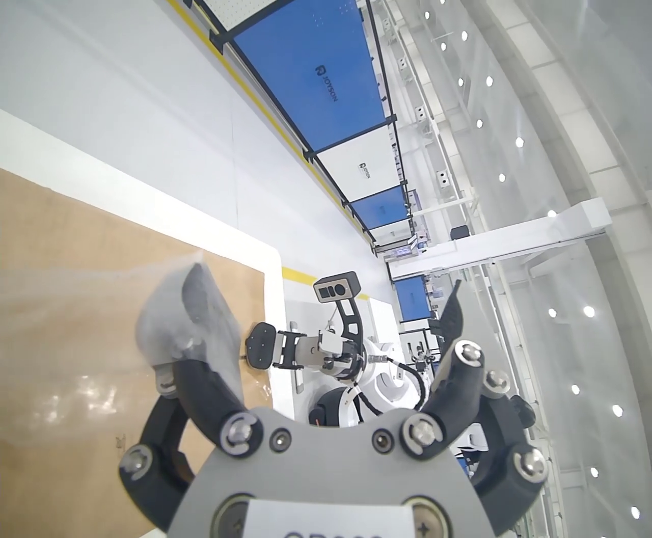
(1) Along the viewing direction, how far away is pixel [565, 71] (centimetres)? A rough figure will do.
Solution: 406 cm
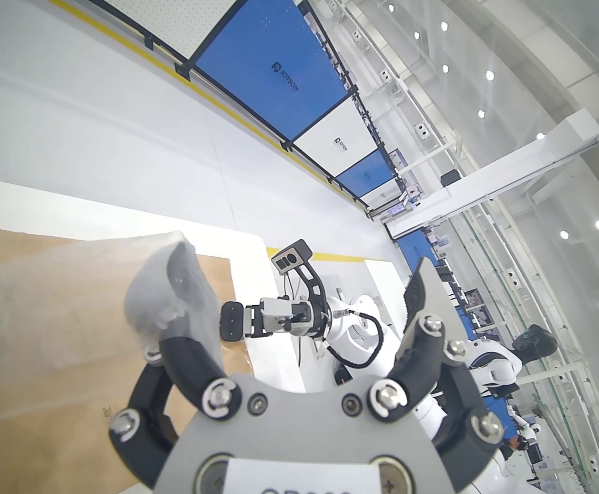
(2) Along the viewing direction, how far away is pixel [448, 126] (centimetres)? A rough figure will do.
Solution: 550 cm
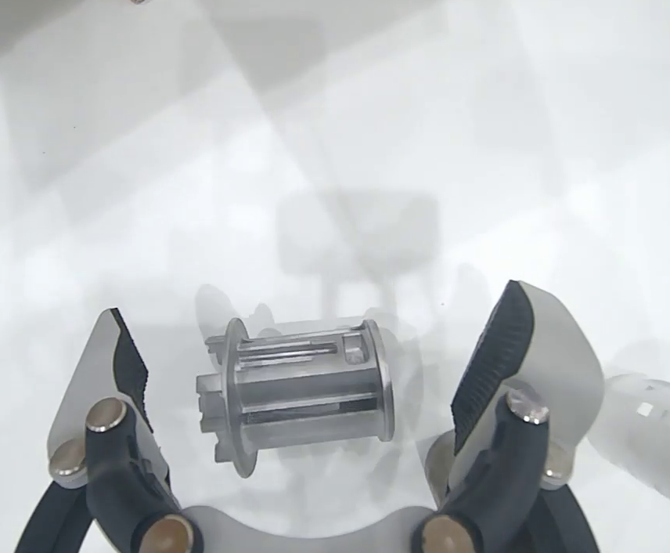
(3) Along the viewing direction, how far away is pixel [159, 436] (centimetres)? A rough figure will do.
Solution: 18 cm
